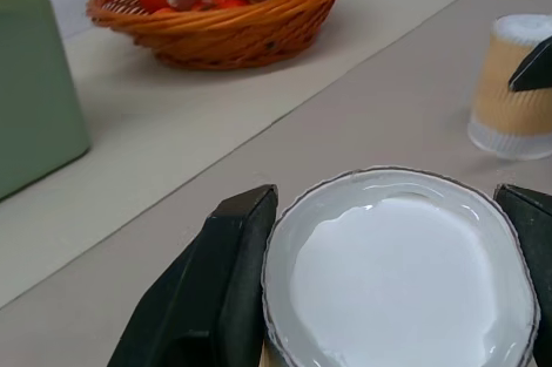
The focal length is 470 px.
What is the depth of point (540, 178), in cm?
28.7
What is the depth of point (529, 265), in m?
0.084
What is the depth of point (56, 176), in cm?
33.2
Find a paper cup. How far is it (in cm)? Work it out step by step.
Location: (402, 311)
Edges: (263, 302), (539, 315)
Apparent span = sqrt((539 - 263)**2 + (315 - 302)**2) = 276 px
True span ~ 4.5 cm
Distance = focal length * true span / apparent span = 470 * 4.5 / 276 = 7.7 cm
